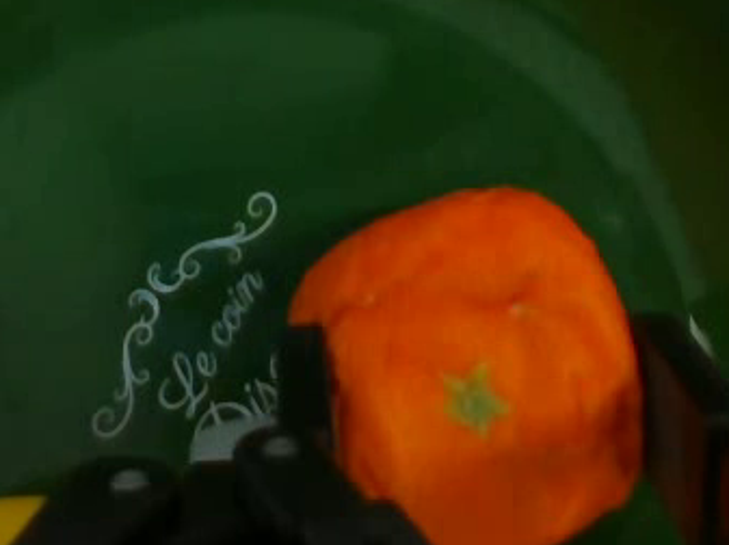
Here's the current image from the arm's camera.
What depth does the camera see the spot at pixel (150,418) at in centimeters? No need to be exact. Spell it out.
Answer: Twenty-four centimetres.
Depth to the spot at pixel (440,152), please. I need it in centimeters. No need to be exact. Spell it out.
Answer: Twenty-five centimetres.
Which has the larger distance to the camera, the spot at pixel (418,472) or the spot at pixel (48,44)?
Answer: The spot at pixel (48,44).
